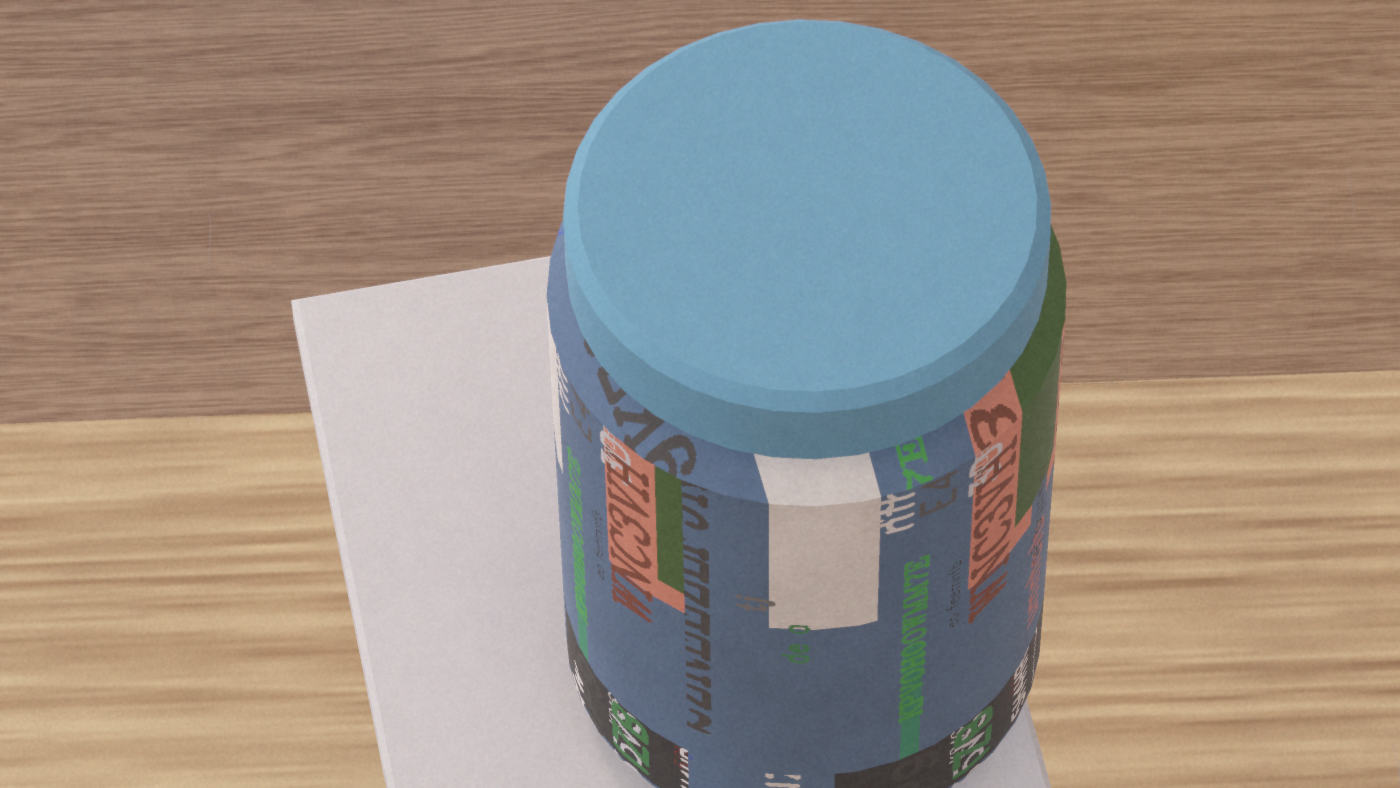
For this image, is the jar at 805,412 less than 33 centimetres away from the camera? (yes/no)
Answer: no
For this image, is point 1399,354 less than 450 centimetres away from the camera? (yes/no)
Answer: yes
For this image, is point 757,339 less than 30 centimetres away from the camera? (yes/no)
Answer: no
For this image, is point 567,249 less than 40 centimetres away from the camera? (yes/no)
Answer: no
